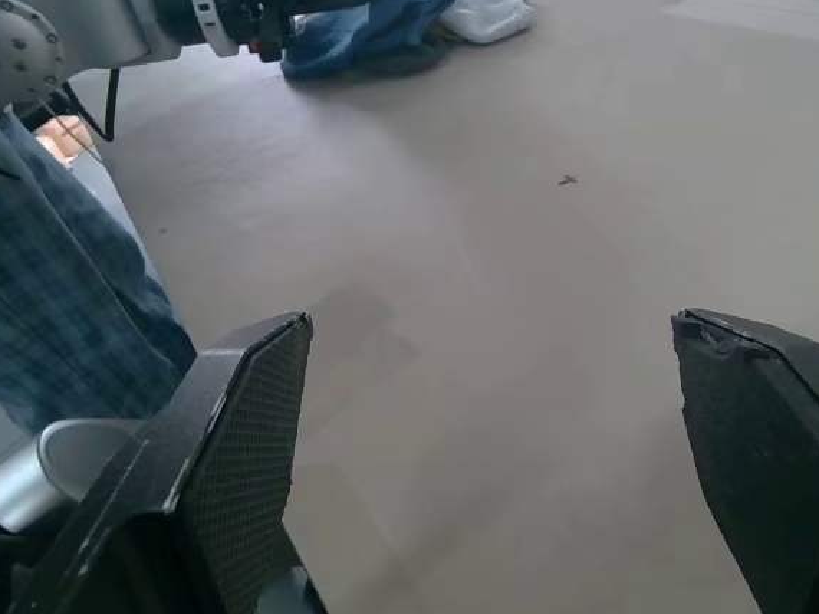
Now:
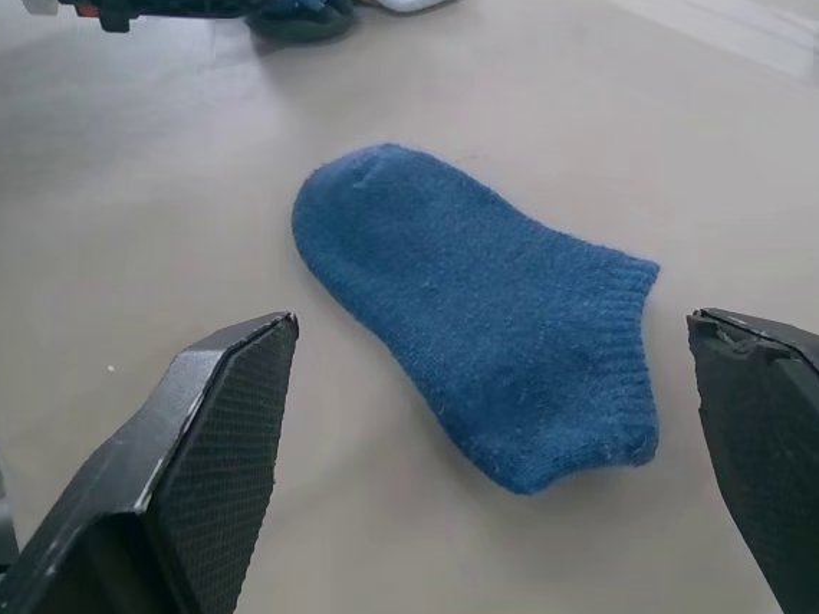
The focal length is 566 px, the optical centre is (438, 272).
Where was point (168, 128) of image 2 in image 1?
[300, 150]
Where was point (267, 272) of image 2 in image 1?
[401, 239]
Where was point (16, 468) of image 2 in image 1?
hidden
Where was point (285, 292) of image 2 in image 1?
[418, 251]
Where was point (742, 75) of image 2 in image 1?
[798, 51]
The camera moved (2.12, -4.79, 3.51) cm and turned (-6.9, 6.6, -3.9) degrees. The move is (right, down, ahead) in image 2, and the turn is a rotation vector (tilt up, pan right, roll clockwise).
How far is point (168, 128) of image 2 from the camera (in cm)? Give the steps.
Same point in image 1: (300, 150)
Lens distortion: small
Without the rotation = (300, 150) rotated by (6.9, -6.6, 3.9) degrees = (234, 58)
Disparity in y = 58 - 128 = -70 px
Pixels from centre = 58 - 272 = -214 px
Depth = (focal length × move down - pixels from centre × move ahead) / disparity = (566 × (-4.79) - (-214) × 3.51) / (-70) = (-2711.14 - (-751.14)) / (-70) = -1960 / (-70) = 28.0 cm
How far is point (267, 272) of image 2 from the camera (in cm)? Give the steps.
Same point in image 1: (401, 239)
Lens distortion: small
Without the rotation = (401, 239) rotated by (6.9, -6.6, 3.9) degrees = (338, 164)
Disparity in y = 164 - 272 = -108 px
Pixels from centre = 164 - 272 = -108 px
Depth = (focal length × move down - pixels from centre × move ahead) / disparity = (566 × (-4.79) - (-108) × 3.51) / (-108) = (-2711.14 - (-379.08)) / (-108) = -2332.06 / (-108) = 21.6 cm
